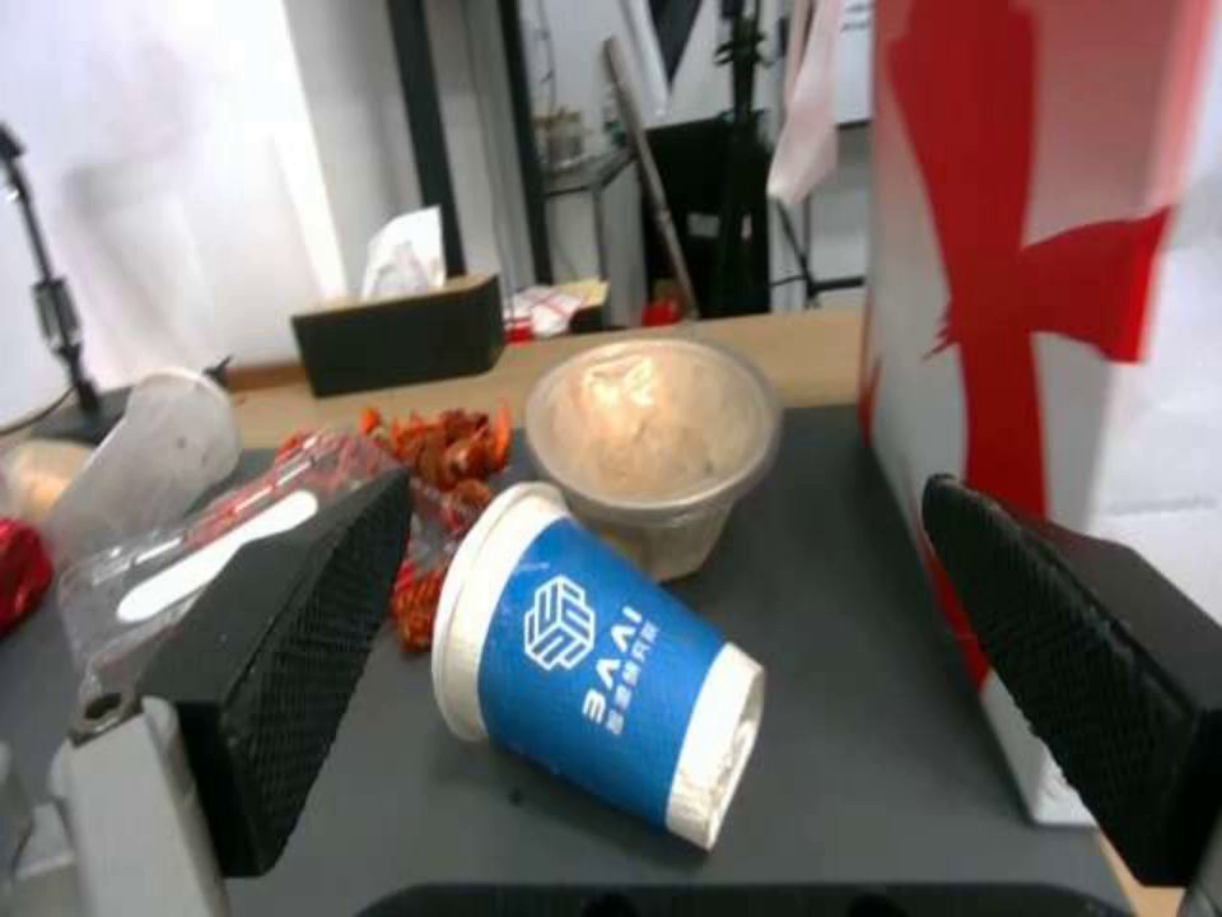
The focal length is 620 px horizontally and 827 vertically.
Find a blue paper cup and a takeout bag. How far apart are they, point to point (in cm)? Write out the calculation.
Blue paper cup: at (600, 662), depth ≈ 23.4 cm
Takeout bag: at (1058, 254), depth ≈ 17.4 cm
Difference across the image ≈ 16.6 cm
Depth difference = 23.4 - 17.4 = 6.0 cm
Distance = √(difference across the image² + depth difference²) = √(16.6² + 6.0²) = 17.7 cm
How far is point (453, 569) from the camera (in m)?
0.256
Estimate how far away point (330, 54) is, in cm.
79.9
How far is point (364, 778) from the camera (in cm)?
30.3
